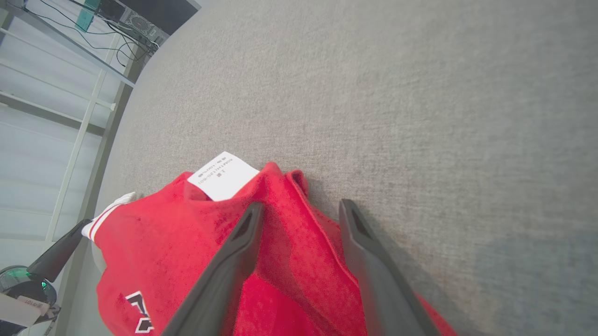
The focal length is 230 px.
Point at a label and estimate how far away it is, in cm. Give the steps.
Location: (223, 175)
Edge pixels: (205, 192), (240, 159)
Size in pixels = √((240 − 205)² + (192 − 159)²) = 48 px
True size ≈ 3.1 cm
Distance = focal length × true size ÷ size in pixels = 230 × 3.1 ÷ 48 = 14.9 cm
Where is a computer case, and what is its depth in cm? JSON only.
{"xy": [135, 21], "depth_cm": 115.0}
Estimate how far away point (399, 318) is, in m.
0.059
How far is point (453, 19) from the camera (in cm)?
9.3
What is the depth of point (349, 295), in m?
0.092
